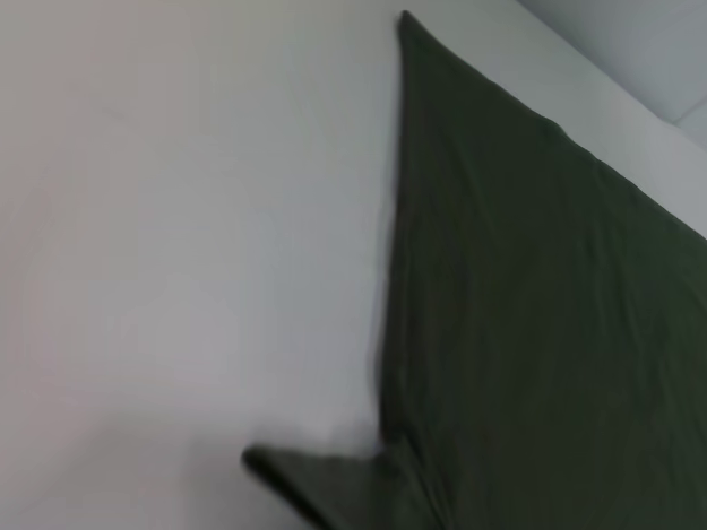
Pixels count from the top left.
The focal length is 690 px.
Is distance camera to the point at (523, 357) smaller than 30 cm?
no

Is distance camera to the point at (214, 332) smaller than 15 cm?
no

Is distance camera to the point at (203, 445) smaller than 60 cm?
yes

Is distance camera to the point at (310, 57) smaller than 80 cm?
yes

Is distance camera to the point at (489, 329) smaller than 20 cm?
no

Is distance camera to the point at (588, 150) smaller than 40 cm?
no

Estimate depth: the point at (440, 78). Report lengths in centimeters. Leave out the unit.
58

